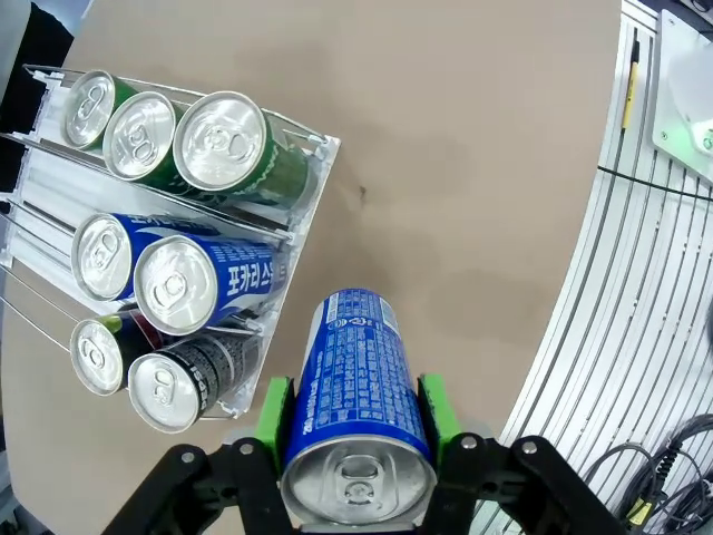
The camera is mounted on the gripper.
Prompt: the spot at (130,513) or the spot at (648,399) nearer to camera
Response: In this photo, of the spot at (130,513) and the spot at (648,399), the one closer to the camera is the spot at (130,513).

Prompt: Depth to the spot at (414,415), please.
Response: Looking through the camera, the spot at (414,415) is about 12.6 cm away.

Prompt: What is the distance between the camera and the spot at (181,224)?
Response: The distance between the lens and the spot at (181,224) is 26.5 cm.

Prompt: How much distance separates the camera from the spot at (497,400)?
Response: The spot at (497,400) has a depth from the camera of 32.6 cm.

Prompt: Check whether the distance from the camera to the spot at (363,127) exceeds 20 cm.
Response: yes

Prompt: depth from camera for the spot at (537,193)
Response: The scene depth at the spot at (537,193) is 31.3 cm.

